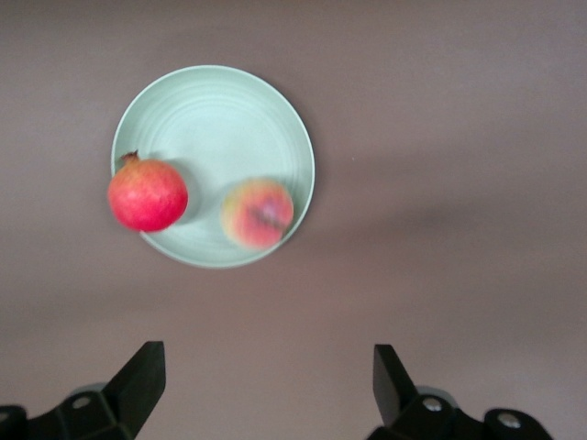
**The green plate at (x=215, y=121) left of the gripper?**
yes

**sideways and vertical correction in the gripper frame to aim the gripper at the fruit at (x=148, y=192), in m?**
left 0.137, up 0.066

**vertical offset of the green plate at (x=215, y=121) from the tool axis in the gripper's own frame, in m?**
up 0.146

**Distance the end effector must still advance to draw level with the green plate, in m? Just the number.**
0.265

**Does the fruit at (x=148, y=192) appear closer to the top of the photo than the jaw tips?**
yes

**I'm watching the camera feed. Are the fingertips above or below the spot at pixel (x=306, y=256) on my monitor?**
below

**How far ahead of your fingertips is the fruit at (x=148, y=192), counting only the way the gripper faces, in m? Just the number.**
0.205

